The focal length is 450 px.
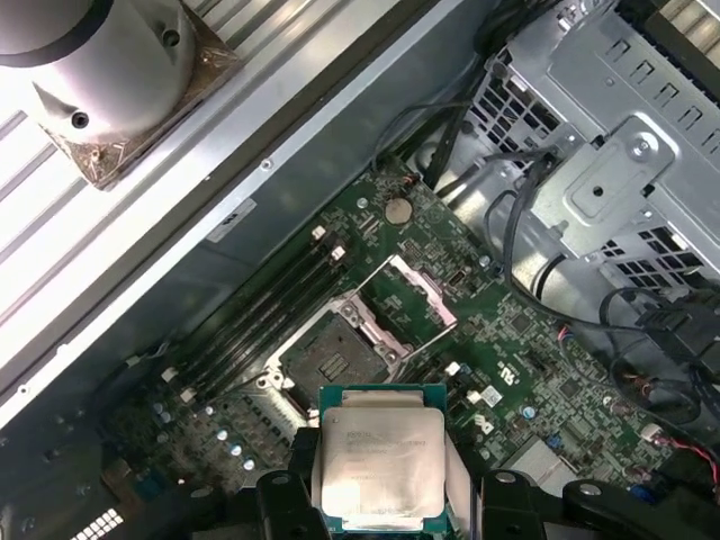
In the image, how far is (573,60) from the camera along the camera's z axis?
10.15 inches

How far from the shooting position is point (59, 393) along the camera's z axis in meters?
0.237

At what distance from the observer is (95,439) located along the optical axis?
283 millimetres

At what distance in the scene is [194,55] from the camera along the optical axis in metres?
0.357

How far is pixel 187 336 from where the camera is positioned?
1.085 feet

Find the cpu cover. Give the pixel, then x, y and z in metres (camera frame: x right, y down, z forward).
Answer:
[421, 289], at (0.047, 0.011, 0.331)

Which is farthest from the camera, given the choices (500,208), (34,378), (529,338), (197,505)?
(500,208)

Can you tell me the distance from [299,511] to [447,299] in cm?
24.9

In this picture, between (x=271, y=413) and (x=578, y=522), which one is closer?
(x=578, y=522)

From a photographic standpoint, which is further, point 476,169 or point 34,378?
point 476,169

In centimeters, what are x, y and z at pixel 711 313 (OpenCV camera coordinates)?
(20.3, 2.2, 25.2)

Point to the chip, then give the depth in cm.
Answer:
(380, 461), 15.5 cm

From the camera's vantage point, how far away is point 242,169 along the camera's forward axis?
0.617 ft

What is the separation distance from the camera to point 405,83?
26.0cm

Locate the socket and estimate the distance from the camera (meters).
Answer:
(325, 361), 0.326 meters

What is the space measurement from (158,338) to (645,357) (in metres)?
0.353

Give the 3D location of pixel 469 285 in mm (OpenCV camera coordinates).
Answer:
(82, 7, 328)

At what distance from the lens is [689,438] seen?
0.313 meters

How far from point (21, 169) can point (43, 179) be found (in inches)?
0.82

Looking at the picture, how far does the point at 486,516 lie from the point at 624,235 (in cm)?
26.3
